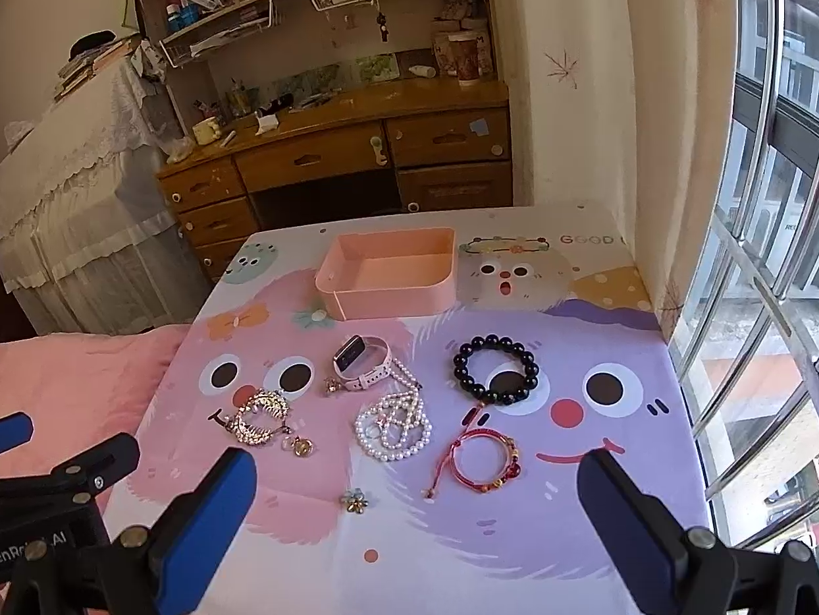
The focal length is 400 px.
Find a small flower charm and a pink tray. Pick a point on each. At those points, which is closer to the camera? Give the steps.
Small flower charm: pixel (355, 502), depth ≈ 34.6 cm
Pink tray: pixel (395, 273), depth ≈ 56.4 cm
Compare the depths: 34.6 < 56.4
Closer to the camera: small flower charm
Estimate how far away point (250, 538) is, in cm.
33.3
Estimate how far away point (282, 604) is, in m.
0.28
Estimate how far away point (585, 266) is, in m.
0.51
